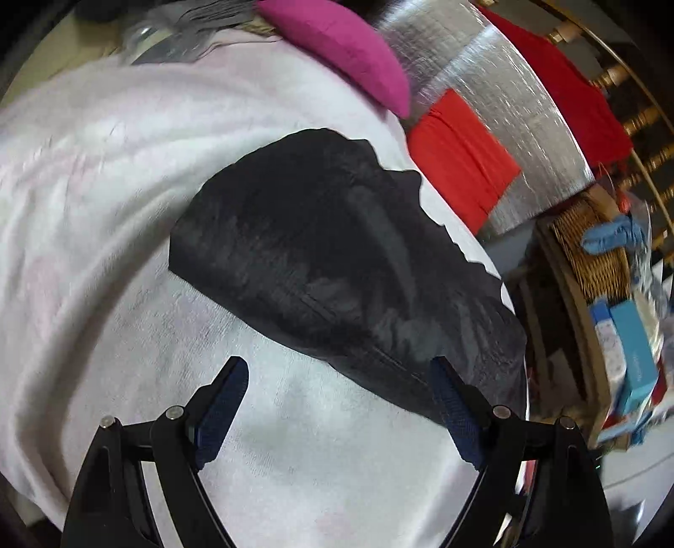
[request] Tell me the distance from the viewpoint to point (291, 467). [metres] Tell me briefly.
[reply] Looks like 0.155 m.
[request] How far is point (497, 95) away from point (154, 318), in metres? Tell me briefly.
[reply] approx 1.080 m
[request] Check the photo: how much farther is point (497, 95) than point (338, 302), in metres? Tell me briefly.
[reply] Something like 0.427 m.
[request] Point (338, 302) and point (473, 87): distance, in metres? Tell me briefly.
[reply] Somewhere around 0.969 m.
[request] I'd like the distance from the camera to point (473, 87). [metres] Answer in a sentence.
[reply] I'd say 0.599 m.
